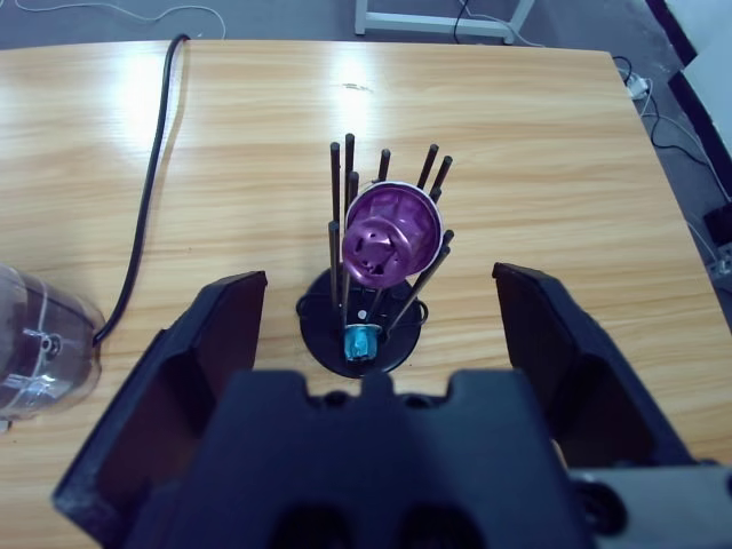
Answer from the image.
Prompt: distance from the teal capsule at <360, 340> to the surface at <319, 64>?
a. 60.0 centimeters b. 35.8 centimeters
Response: b

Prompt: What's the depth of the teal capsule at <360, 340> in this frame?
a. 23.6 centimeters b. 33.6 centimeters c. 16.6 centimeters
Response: a

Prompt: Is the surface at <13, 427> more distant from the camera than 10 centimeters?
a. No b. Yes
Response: b

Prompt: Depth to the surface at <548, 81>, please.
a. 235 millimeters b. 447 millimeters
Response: b

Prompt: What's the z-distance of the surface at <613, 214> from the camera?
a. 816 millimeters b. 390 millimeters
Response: b

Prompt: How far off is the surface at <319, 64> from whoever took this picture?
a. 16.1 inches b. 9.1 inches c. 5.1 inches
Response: a

